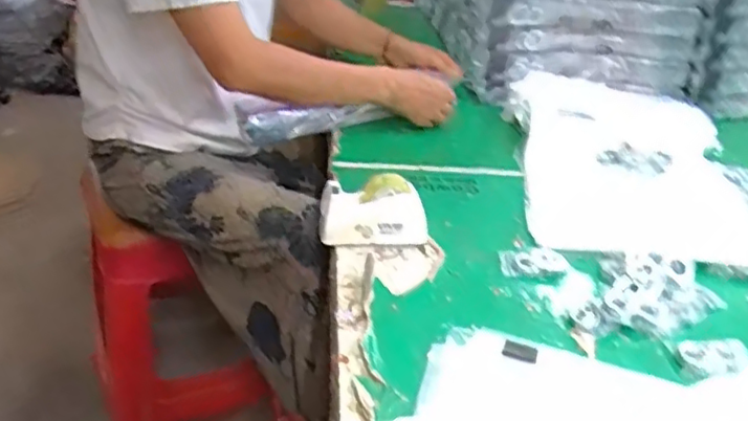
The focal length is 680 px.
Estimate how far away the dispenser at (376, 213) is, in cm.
75.3
